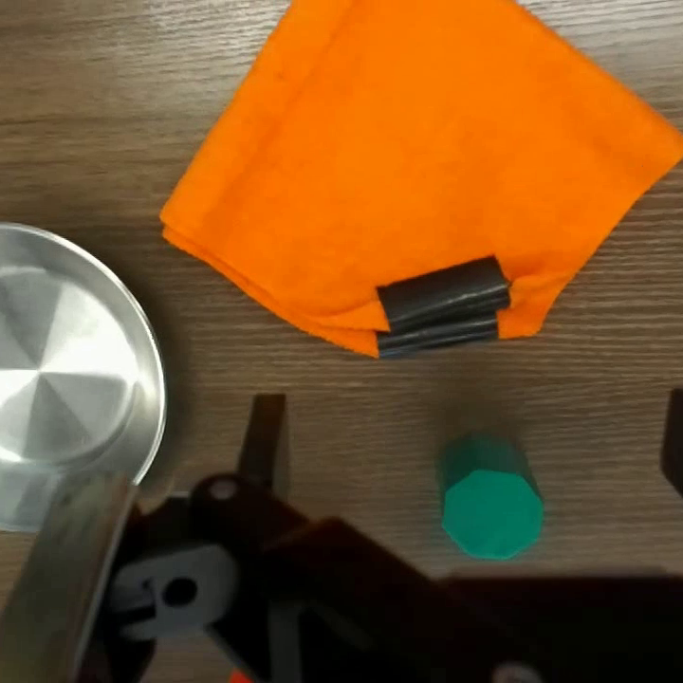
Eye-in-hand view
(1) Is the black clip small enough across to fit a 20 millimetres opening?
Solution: no
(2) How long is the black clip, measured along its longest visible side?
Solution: ~50 millimetres
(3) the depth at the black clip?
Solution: ~280 millimetres
